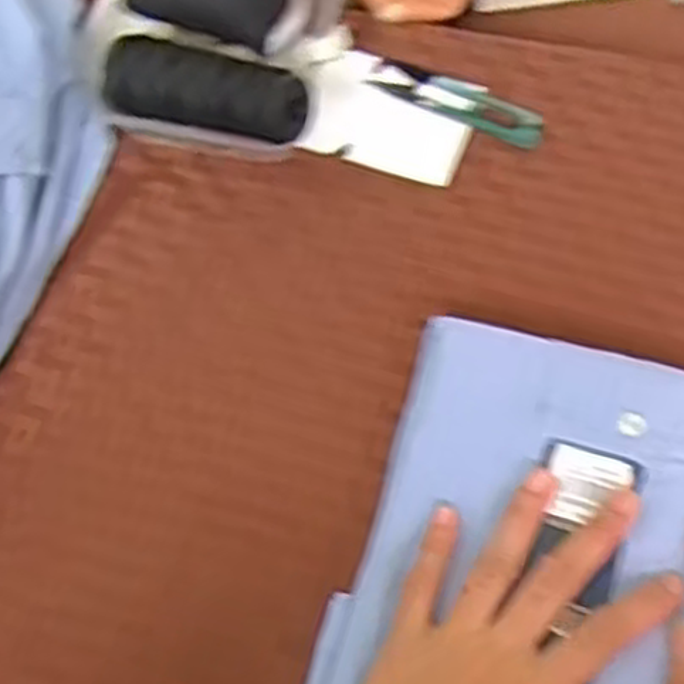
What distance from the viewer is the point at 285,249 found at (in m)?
0.556

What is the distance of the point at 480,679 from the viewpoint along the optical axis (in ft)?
1.352

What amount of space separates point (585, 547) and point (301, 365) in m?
0.169

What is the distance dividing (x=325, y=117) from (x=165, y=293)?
139 millimetres

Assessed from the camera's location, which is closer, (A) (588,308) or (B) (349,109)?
(A) (588,308)

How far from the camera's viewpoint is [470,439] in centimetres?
47.0

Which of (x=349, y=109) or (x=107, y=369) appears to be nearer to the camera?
(x=107, y=369)

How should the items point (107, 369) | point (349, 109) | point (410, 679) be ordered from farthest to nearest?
point (349, 109) > point (107, 369) > point (410, 679)

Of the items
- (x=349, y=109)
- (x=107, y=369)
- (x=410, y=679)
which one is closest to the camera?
(x=410, y=679)

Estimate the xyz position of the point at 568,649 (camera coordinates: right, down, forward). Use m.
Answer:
(0.094, 0.127, 0.421)

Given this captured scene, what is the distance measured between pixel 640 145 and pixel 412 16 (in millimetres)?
155

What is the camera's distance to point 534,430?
1.529 feet

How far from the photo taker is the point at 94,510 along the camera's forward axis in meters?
0.490

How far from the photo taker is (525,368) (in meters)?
0.479

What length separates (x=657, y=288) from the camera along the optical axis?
1.755ft

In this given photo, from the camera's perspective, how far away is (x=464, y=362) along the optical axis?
48.5 centimetres

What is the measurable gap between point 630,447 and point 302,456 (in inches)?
6.05

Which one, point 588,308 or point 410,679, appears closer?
point 410,679

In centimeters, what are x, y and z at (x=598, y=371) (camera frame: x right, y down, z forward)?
(11.9, 1.4, 47.7)

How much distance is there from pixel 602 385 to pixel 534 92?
7.90 inches

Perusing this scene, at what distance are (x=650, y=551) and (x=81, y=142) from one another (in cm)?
35.9

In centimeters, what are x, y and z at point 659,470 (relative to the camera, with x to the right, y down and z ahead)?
(14.2, 5.7, 45.6)

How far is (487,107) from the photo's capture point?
589 millimetres
